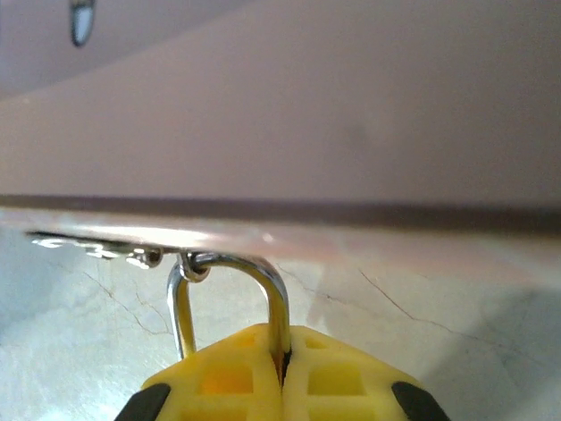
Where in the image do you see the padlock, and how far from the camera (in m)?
(272,287), 0.083 m

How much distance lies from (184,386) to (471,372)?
0.241 ft

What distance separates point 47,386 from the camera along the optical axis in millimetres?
188

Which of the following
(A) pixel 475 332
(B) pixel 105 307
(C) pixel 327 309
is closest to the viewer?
(A) pixel 475 332

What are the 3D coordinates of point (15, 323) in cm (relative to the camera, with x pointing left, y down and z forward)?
(16.1, 6.9, 20.8)

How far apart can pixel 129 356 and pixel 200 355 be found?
104 millimetres

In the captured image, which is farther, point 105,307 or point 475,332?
point 105,307

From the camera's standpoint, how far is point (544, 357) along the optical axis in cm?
8.4

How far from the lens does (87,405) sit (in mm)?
170

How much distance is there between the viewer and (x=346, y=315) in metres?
0.108

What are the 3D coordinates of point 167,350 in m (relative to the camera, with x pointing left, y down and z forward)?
(0.047, 0.059, 0.144)

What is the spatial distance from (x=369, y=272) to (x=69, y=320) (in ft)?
0.531

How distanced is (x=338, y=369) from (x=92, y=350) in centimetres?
14.8

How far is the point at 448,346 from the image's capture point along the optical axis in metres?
0.094

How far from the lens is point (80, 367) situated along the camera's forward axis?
0.571 ft

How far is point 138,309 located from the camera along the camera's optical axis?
0.154 m

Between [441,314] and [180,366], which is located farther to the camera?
[441,314]

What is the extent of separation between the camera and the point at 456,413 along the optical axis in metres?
0.092
